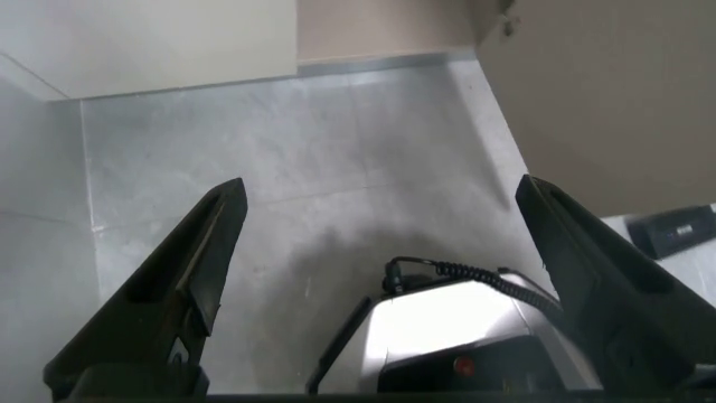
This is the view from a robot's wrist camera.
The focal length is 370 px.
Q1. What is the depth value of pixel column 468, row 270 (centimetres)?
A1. Approx. 54.8 centimetres.

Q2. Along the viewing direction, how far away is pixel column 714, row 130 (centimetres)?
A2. Approx. 42.1 centimetres.

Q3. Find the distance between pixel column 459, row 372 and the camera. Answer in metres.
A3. Approx. 0.523 metres.

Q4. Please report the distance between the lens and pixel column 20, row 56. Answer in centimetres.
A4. Approx. 49.4 centimetres.

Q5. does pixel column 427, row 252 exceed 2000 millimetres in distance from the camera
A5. No.

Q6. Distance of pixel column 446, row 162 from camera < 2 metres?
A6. Yes.

